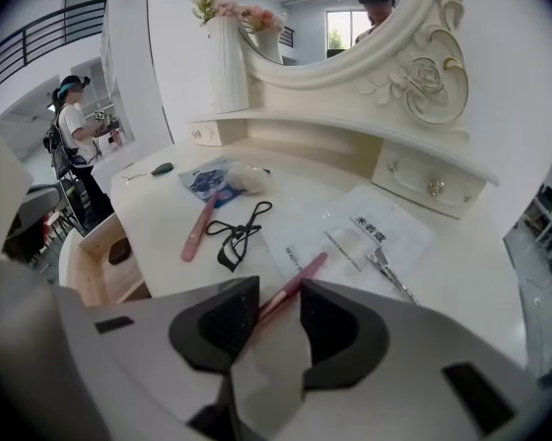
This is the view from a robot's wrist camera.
In this photo, of the slim pink-red stick at (301, 274) and the spot at pixel (238, 144), the one closer to the camera is the slim pink-red stick at (301, 274).
The scene depth at the spot at pixel (207, 228) is 16.5 centimetres.
The distance from the camera to the spot at pixel (272, 76) is 25.9 centimetres.
The z-distance from the camera to the spot at pixel (349, 231) is 14.7 centimetres.
The spot at pixel (191, 146) has a depth from the camera of 41.9 centimetres.
Of the spot at pixel (152, 236) and the spot at pixel (390, 120), the shallower in depth is the spot at pixel (152, 236).
